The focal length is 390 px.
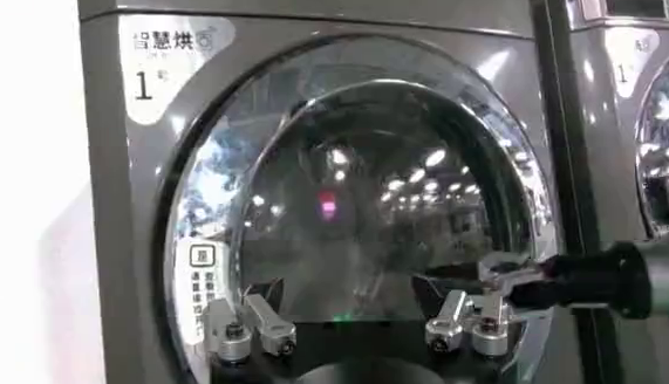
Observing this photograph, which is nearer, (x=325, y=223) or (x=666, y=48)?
(x=325, y=223)

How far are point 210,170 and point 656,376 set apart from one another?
775 mm

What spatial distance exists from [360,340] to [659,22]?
0.891 meters

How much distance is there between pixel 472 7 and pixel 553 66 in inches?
8.12

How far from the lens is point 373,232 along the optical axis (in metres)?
0.519

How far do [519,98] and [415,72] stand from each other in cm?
21.0

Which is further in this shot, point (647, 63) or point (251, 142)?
point (647, 63)

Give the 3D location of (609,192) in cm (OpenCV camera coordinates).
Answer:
(47.5, 0.1, 66.1)

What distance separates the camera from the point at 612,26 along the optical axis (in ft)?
2.209

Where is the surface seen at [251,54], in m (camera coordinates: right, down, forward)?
(-0.098, -0.162, 0.457)

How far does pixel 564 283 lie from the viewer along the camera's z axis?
34.1cm

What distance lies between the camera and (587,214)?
2.185 feet

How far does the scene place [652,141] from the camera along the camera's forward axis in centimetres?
69.4

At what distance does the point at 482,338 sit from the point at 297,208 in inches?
14.27

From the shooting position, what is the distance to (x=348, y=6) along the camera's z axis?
0.513 meters

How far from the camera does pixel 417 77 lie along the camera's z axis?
51.8cm

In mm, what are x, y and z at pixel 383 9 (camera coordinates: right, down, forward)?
(68, -250, 533)

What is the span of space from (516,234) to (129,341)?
0.518 m

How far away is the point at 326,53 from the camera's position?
0.482 meters

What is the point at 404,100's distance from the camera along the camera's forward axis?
1.698 ft
